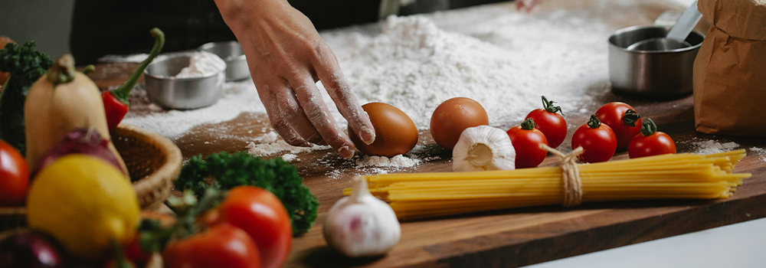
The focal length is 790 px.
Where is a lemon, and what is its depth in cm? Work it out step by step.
Position in the image: (83, 205)
Opposite edges: (32, 183), (135, 227)
Size in the image = √((135 − 32)² + (227 − 183)²) = 112 px
Actual size ≈ 6.4 cm
Distance = focal length × actual size ÷ size in the image = 790 × 6.4 ÷ 112 = 45.1 cm
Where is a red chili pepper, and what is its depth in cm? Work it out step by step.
Position in the image: (123, 92)
Opposite edges: (106, 124), (162, 31)
Size in the image = √((162 − 106)² + (124 − 31)²) = 109 px
Actual size ≈ 8.6 cm
Distance = focal length × actual size ÷ size in the image = 790 × 8.6 ÷ 109 = 62.3 cm
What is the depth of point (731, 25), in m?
0.742
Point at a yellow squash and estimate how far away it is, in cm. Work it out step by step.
Position in the image: (62, 109)
Opposite edges: (31, 168), (82, 74)
Size in the image = √((82 − 31)² + (168 − 74)²) = 107 px
Actual size ≈ 7.0 cm
Distance = focal length × actual size ÷ size in the image = 790 × 7.0 ÷ 107 = 51.7 cm
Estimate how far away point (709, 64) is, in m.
0.773
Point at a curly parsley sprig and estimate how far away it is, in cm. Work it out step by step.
Position in the image: (252, 175)
Opposite edges: (184, 165), (318, 201)
Size in the image = √((318 − 184)² + (201 − 165)²) = 139 px
Actual size ≈ 10.0 cm
Distance = focal length × actual size ÷ size in the image = 790 × 10.0 ÷ 139 = 56.8 cm
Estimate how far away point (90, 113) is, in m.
0.527
